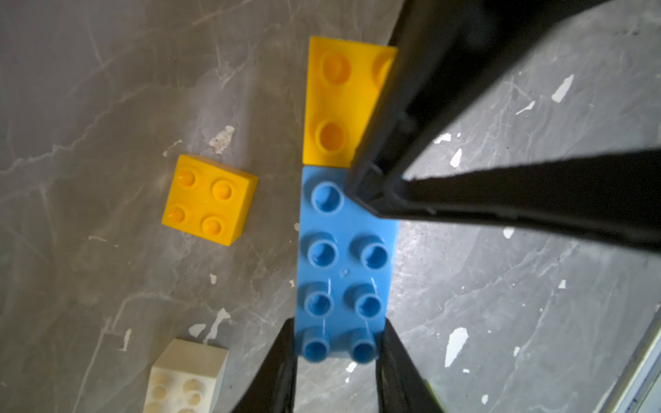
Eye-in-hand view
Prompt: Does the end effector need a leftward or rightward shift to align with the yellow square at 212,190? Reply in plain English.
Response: Going by the photo, left.

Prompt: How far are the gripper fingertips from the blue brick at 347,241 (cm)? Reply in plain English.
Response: Roughly 4.4 centimeters.

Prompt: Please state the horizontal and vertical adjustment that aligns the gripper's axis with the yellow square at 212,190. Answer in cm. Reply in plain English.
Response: The gripper should go 5.2 centimeters left and 4.7 centimeters up.

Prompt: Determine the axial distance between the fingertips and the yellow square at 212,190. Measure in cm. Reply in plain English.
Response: 3.0 centimeters in the pointing direction.

